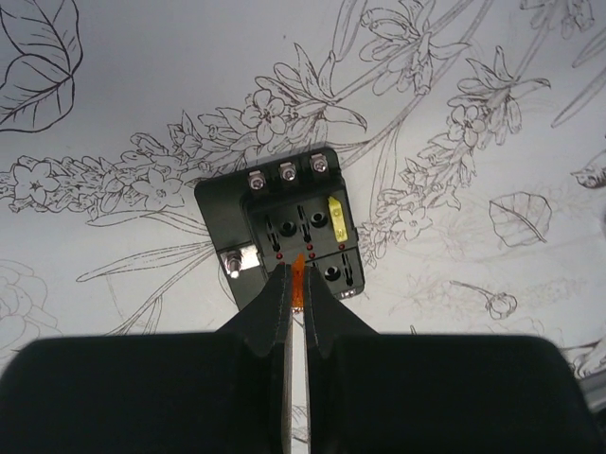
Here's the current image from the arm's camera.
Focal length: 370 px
Question: From where the camera sits, does the flower-printed table @ (114, 85) lie nearer than the thin orange fuse @ (299, 276)? (yes/no)
Answer: No

Question: From where the camera sits, does the point at (310, 300) lie nearer than the point at (32, 300)? (yes/no)
Answer: Yes

Question: Range to the point at (340, 200)? In m, please.
Answer: 0.170 metres

Question: how far the fuse box @ (284, 222) from the flower-printed table @ (114, 85)
In m, please.
Answer: 0.094 metres

Question: More than 0.35 metres between the camera and the yellow fuse @ (334, 210)? (yes/no)
Answer: No

Question: What depth would a depth sensor at the camera report for the fuse box @ (284, 222)? In m, please.
Answer: 0.172 metres

